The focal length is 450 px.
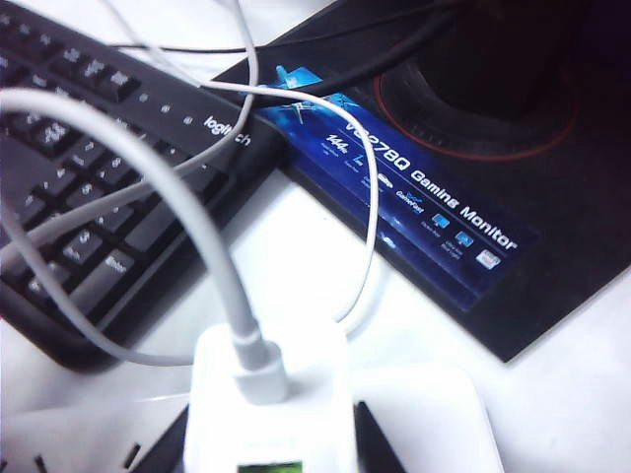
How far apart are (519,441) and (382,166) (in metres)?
0.136

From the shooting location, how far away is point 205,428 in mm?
84

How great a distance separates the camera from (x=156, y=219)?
20.0cm

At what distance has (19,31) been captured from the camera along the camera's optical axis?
264 millimetres

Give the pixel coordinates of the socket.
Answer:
(434, 414)

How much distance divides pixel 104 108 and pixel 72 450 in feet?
0.537

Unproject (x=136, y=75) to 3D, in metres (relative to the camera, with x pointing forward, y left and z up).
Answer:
(0.246, 0.101, 0.087)

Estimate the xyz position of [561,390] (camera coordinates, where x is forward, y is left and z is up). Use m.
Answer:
(0.179, -0.095, -0.062)

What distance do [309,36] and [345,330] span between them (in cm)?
20.3

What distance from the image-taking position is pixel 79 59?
0.250 meters

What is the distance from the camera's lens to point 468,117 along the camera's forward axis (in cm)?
24.7

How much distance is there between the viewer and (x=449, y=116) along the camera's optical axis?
0.248m

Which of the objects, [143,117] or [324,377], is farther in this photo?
[143,117]

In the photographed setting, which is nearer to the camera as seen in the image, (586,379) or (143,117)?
(586,379)

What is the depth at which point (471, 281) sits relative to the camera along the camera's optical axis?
19.5 centimetres

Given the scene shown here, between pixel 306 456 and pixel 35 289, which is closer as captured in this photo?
pixel 306 456

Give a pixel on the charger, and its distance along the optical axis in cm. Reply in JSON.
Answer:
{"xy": [271, 394], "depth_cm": 8.4}

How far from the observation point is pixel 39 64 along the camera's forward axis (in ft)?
0.830

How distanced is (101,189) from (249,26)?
0.179 m
